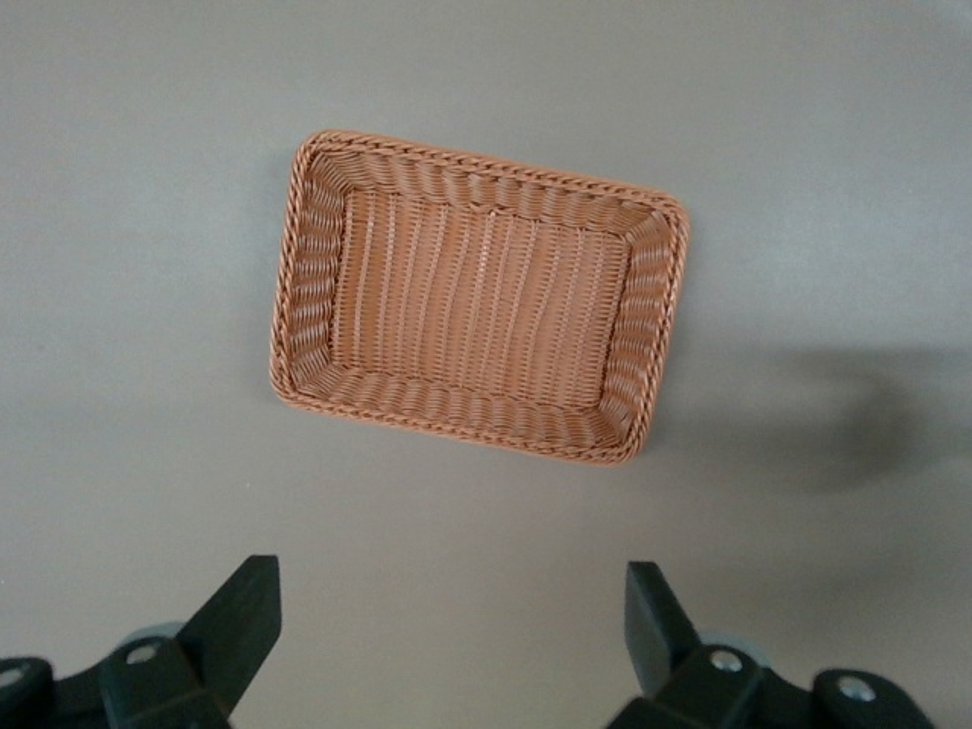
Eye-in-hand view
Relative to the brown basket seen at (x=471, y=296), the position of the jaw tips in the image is lower.
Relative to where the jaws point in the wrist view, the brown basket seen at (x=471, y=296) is 9.8 cm up.
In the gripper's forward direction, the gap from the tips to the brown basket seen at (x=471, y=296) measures 42.1 cm.
